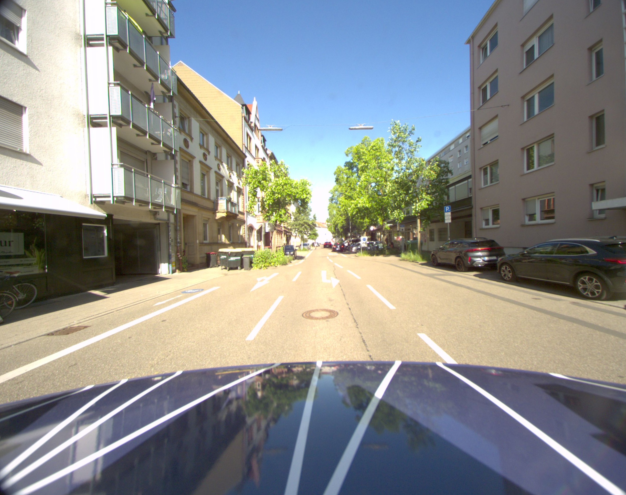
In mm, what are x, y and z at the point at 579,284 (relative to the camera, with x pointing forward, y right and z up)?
(5823, 6889, -949)

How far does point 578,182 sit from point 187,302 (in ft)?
52.4

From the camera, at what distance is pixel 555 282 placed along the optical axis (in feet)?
20.9

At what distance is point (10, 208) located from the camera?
5351 millimetres

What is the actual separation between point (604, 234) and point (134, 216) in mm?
19239

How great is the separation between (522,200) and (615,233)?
14.6 feet

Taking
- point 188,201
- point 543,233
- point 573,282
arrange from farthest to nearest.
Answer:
point 188,201, point 543,233, point 573,282

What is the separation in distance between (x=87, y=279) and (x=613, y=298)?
49.5 feet

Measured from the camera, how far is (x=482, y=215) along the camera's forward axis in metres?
15.7

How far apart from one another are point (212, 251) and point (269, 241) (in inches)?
770

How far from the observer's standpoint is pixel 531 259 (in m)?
7.26

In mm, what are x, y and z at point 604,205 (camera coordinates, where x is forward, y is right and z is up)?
(7773, 10141, 1459)

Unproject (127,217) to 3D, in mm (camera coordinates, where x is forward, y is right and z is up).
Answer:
(10127, -7874, 1276)

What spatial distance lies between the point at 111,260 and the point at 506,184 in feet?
65.8

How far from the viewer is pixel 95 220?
7062 millimetres

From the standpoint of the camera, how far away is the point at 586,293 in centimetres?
566

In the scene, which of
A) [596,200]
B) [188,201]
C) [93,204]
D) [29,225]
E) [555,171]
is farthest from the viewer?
[188,201]

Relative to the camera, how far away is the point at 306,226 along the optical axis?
133ft

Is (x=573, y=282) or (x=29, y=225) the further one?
(x=29, y=225)

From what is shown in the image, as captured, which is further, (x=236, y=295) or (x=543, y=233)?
(x=543, y=233)

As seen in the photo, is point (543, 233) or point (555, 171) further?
point (543, 233)

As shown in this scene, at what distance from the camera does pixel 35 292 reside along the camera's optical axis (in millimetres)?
6575

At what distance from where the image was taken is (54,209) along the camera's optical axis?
255 inches
